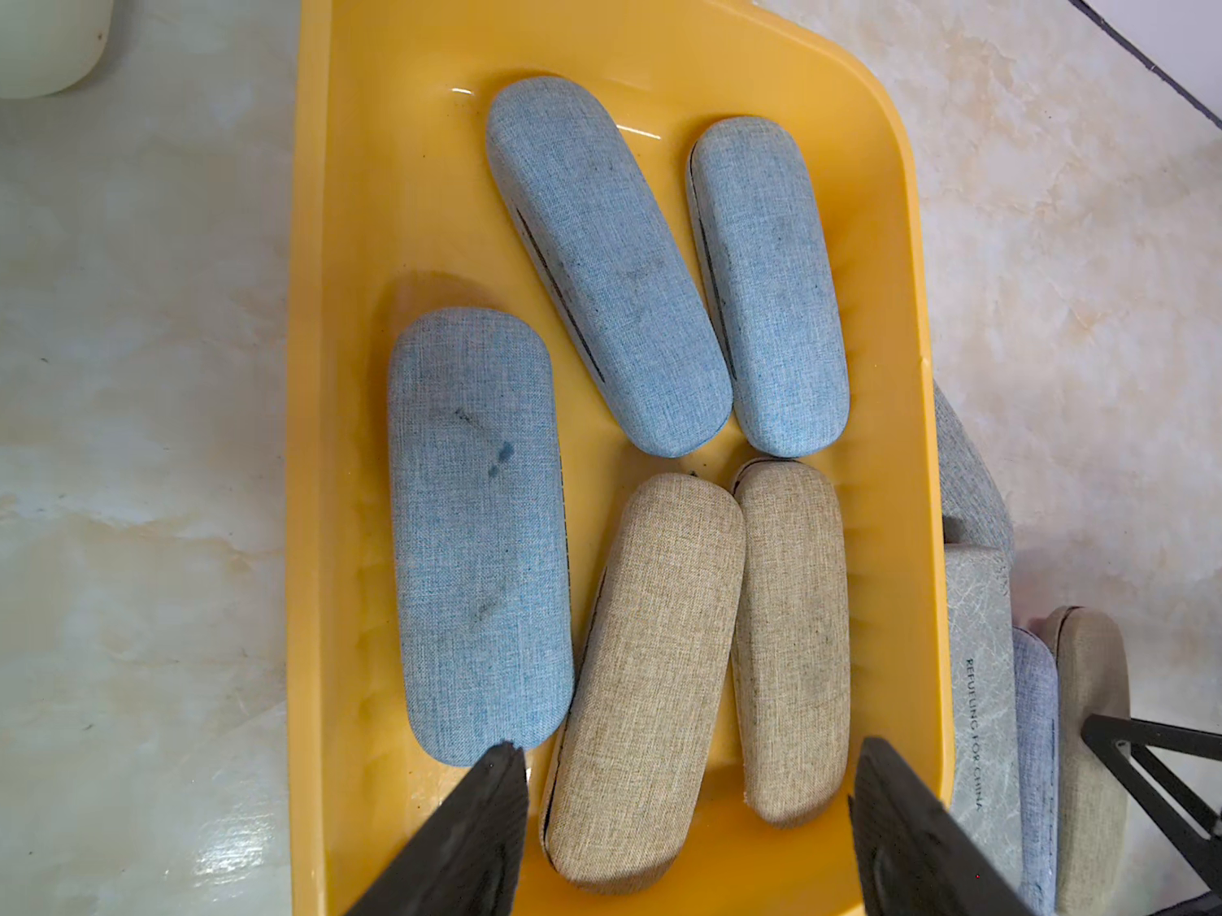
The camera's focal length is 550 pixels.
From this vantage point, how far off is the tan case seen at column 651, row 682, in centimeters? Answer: 21.4 cm
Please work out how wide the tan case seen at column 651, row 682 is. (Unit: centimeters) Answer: 5.9 cm
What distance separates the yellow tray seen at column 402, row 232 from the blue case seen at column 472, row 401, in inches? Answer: 3.3 in
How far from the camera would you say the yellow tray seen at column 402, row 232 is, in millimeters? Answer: 223 mm
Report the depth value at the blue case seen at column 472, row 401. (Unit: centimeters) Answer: 19.5 cm
